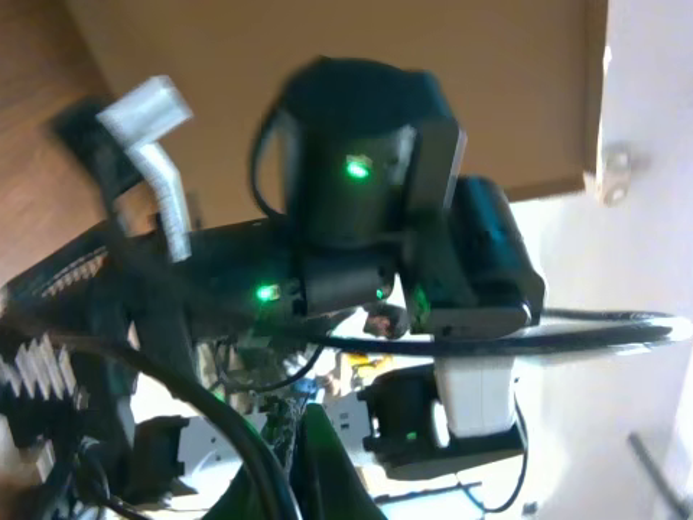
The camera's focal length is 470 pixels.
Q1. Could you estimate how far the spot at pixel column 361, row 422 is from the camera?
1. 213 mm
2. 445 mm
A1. 2. 445 mm

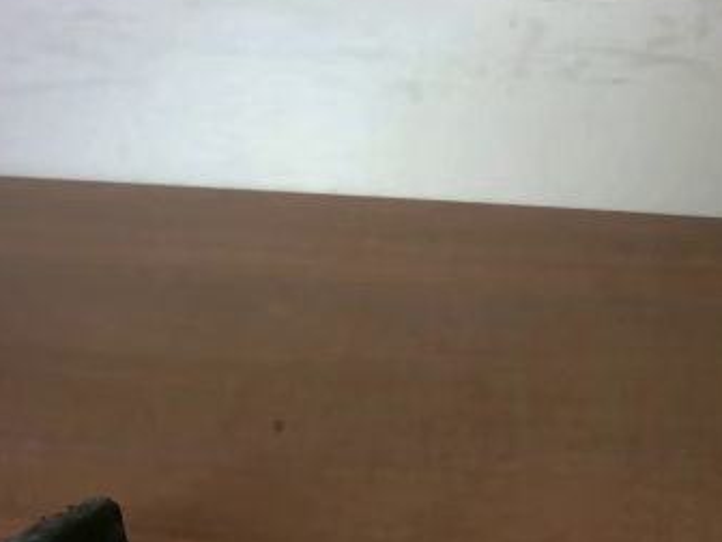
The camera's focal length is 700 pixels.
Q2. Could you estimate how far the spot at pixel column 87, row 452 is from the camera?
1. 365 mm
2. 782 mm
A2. 1. 365 mm

